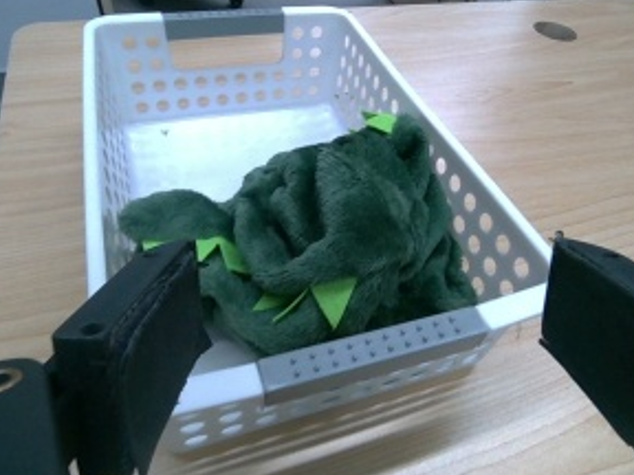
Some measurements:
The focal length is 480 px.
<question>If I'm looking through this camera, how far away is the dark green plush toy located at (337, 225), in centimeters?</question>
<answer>Roughly 17 centimeters.</answer>
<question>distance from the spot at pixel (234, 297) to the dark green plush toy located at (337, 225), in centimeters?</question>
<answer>It comes to 6 centimeters.</answer>
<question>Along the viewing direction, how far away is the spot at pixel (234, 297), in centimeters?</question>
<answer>Estimated at 19 centimeters.</answer>
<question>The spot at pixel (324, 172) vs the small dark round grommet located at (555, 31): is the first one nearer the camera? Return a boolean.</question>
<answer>True</answer>
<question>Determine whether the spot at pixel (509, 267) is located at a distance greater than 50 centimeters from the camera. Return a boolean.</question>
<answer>False</answer>
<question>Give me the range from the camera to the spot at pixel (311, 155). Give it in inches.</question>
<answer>8 inches or so.</answer>
